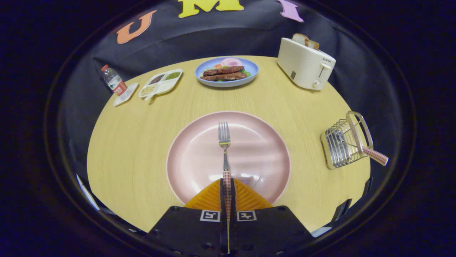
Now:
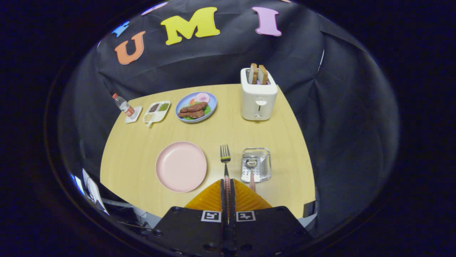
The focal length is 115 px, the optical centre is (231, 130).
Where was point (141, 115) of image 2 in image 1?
[137, 90]
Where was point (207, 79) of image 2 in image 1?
[226, 52]
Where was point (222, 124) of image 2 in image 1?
[274, 91]
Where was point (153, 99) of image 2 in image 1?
[155, 72]
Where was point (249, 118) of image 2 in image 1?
[305, 86]
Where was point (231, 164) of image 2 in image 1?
[312, 144]
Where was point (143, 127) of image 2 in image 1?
[139, 105]
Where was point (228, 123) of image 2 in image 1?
[282, 91]
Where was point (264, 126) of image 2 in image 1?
[320, 98]
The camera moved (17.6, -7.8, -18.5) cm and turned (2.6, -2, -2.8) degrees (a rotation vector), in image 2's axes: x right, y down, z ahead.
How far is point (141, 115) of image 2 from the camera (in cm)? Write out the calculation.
Same point in image 1: (137, 90)
Lens distortion: too large to triangulate
Depth ≈ 52.6 cm
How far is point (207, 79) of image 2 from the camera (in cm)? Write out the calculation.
Same point in image 1: (226, 52)
Lens distortion: too large to triangulate
Depth ≈ 70.5 cm
